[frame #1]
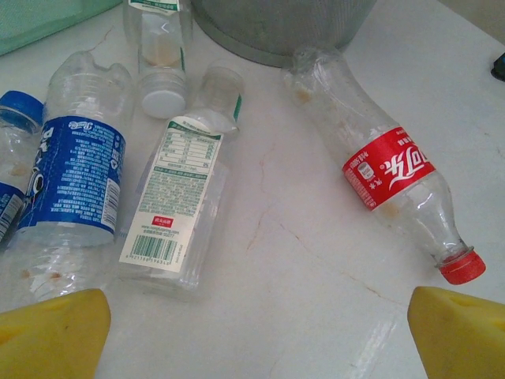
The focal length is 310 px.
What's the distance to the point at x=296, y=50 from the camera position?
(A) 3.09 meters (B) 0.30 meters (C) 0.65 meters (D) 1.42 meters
(B)

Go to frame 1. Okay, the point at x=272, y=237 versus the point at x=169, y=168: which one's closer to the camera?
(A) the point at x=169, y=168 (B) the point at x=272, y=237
(A)

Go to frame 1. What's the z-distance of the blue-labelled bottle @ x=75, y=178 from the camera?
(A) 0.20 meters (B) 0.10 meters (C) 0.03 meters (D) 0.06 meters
(A)

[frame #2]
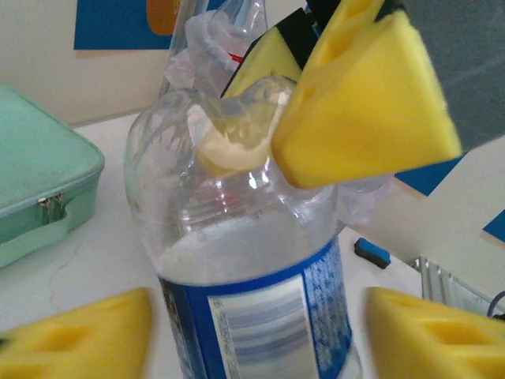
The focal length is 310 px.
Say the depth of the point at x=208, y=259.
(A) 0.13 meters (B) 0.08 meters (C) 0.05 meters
(B)

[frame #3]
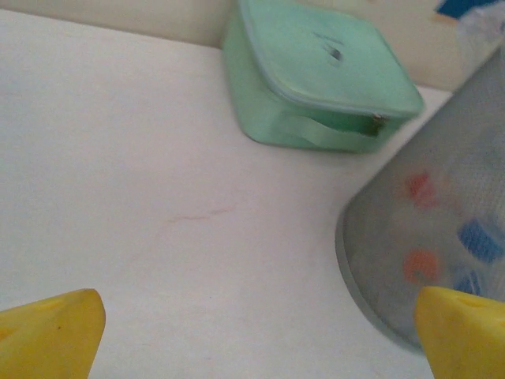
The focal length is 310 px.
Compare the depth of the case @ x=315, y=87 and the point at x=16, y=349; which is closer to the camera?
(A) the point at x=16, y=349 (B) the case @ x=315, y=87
(A)

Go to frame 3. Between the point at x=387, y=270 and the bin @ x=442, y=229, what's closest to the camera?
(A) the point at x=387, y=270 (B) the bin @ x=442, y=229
(B)

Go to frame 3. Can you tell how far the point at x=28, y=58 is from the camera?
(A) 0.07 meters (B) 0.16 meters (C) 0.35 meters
(C)

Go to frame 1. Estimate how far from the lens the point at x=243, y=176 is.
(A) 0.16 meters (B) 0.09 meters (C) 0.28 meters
(C)

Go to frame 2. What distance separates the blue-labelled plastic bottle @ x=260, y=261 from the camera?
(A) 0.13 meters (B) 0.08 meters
(B)

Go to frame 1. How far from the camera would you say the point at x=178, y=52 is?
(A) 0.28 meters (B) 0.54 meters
(A)

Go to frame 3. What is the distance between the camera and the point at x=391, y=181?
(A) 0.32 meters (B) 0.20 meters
(A)

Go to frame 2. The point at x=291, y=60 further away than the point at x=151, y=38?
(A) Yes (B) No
(B)

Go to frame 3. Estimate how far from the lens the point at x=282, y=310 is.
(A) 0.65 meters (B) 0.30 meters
(B)

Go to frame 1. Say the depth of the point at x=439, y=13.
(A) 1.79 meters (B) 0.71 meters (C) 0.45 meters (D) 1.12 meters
(C)

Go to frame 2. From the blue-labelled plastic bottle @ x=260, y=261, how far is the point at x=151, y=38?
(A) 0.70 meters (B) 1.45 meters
(A)

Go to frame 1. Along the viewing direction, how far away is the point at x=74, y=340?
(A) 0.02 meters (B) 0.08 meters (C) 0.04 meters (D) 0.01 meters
(B)

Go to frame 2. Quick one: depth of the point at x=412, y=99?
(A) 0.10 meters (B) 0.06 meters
(B)

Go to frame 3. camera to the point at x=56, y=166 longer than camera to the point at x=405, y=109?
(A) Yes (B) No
(B)

